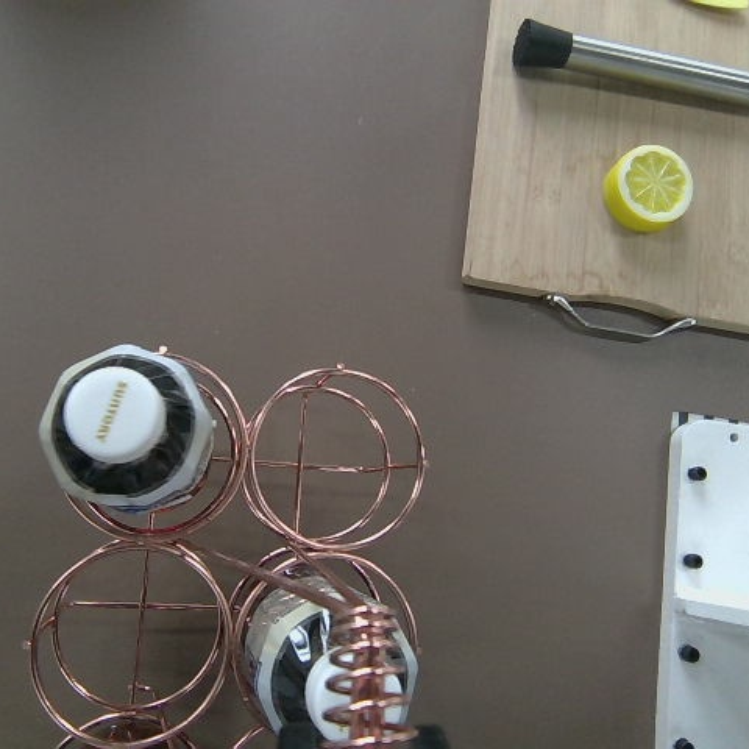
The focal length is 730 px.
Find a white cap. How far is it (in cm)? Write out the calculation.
Location: (114, 409)
Edge pixels: (63, 415), (164, 415)
Span in the image = 164 − 63 = 101 px
True span ≈ 3.5 cm
Distance from the camera = focal length × true span / span in the image = 730 × 3.5 / 101 = 25.3 cm
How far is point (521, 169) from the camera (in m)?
0.528
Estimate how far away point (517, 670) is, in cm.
48.3
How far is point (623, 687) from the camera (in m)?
0.488
